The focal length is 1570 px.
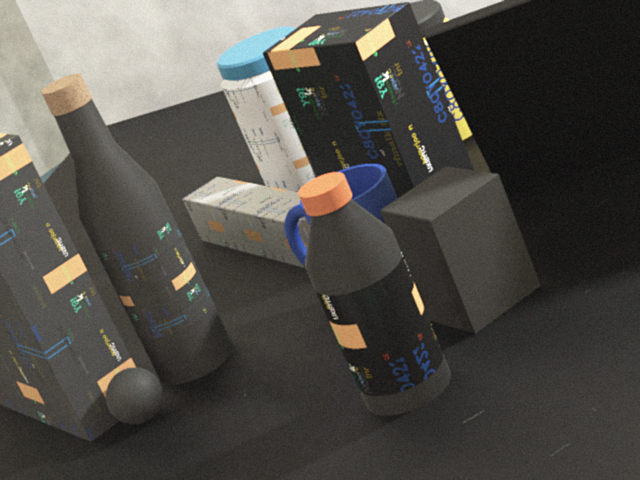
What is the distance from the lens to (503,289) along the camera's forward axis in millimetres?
1038

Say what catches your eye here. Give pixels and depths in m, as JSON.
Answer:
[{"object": "ball", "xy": [134, 395], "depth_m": 1.081}, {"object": "box", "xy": [462, 247], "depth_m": 1.015}]

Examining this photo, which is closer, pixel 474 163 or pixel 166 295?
pixel 166 295

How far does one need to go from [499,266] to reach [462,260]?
3.2 centimetres

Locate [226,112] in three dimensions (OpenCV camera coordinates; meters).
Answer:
(-0.101, -0.137, 1.689)

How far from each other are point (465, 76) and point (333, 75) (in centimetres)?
13.4

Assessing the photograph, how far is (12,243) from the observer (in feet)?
3.470

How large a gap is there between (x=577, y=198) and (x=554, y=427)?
29.9 cm

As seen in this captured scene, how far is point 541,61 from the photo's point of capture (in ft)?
3.487

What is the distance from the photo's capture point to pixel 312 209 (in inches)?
36.99

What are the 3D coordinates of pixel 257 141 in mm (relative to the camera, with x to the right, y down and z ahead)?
(-52, -83, 1317)

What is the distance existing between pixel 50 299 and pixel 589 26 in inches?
16.09

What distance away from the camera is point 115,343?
111.2cm

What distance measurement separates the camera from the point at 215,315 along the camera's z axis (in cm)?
114.1

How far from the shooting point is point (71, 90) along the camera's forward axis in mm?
1064

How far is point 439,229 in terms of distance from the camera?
100.3 centimetres

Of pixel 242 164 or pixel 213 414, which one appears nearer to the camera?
pixel 213 414

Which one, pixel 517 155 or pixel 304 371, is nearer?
pixel 304 371
